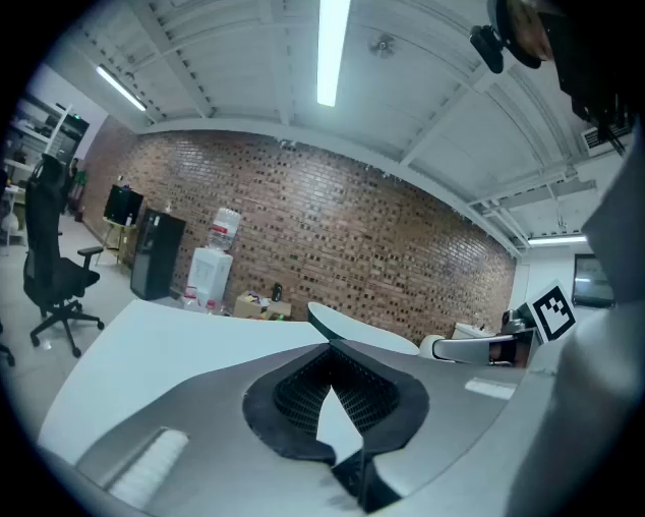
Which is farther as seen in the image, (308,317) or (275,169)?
(275,169)

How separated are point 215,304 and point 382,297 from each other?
1.671 m

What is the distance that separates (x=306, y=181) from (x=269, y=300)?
1.349m

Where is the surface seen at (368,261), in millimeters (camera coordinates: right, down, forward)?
(518, 29, 1675)

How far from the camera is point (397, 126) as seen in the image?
4.294 feet

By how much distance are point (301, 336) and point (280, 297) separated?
3.322 ft

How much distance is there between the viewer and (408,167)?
1.707 meters

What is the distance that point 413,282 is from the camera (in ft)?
5.603

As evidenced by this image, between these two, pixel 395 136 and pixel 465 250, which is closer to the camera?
pixel 395 136

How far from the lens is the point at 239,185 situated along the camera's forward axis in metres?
1.572

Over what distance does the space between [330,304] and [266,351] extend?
1258 millimetres

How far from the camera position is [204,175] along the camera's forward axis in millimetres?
1533

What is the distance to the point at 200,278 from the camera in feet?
4.020

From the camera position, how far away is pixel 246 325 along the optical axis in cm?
55.0

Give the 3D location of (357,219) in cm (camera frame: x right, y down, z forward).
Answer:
(39.2, -43.9, 166.4)

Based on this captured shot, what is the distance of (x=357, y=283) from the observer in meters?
1.670

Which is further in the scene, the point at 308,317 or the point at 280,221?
the point at 280,221
